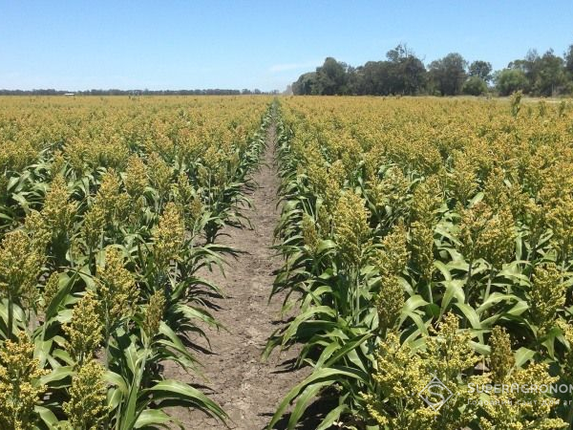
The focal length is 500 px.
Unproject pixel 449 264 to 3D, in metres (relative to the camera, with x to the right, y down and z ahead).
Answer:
(1.62, 0.49, 5.12)

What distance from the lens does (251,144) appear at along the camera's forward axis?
17.2 metres

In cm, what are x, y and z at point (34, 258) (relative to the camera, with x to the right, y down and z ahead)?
(-170, 29, 327)

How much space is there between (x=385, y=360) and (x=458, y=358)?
31 centimetres

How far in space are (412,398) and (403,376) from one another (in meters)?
0.09

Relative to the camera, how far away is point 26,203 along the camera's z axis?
7.47 m

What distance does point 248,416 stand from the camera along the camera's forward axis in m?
4.41

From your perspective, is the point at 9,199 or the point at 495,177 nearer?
the point at 495,177

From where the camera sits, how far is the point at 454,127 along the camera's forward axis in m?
14.7

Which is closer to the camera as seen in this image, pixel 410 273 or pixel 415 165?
pixel 410 273

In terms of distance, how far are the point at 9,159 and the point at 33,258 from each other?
568 centimetres

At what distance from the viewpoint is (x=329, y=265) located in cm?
606

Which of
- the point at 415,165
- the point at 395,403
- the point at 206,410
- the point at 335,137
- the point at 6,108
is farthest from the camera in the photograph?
the point at 6,108

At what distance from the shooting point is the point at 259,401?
4.66 meters

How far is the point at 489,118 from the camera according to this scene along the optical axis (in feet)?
70.0

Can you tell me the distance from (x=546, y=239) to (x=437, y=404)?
4.14 metres

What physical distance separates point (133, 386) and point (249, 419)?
5.22 feet

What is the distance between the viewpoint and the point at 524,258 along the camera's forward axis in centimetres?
570

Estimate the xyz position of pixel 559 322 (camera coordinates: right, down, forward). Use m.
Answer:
(1.72, 0.68, 3.30)

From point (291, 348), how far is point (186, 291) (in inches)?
61.9

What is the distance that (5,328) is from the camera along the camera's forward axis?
3.83m

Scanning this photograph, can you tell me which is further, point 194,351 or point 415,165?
point 415,165

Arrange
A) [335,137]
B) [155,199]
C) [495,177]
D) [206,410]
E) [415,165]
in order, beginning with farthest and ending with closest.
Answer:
1. [335,137]
2. [415,165]
3. [155,199]
4. [495,177]
5. [206,410]
